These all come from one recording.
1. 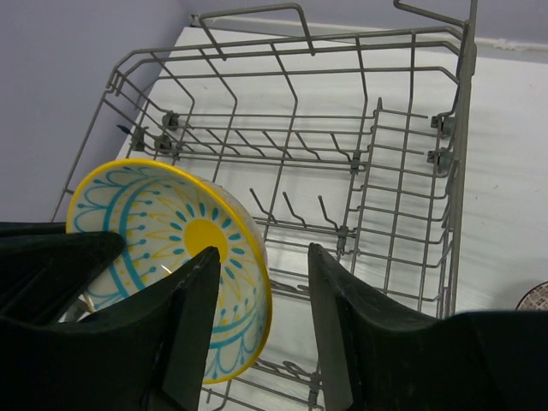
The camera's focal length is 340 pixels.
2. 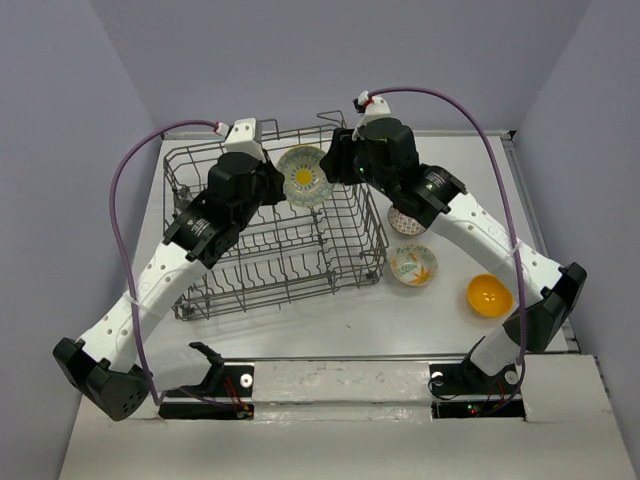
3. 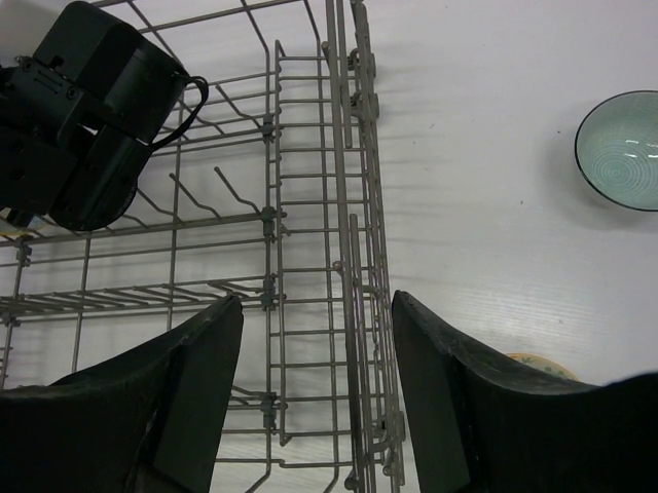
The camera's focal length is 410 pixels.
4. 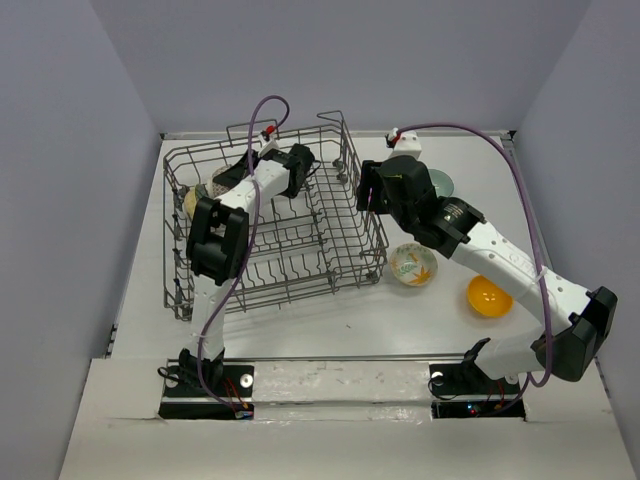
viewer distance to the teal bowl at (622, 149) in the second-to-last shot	37.6 centimeters
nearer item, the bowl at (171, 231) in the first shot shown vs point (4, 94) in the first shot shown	the bowl at (171, 231) in the first shot shown
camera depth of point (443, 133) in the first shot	44.8 centimeters
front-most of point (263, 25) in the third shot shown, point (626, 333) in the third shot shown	point (626, 333) in the third shot shown
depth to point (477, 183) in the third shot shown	42.0 centimeters
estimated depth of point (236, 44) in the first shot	43.8 centimeters
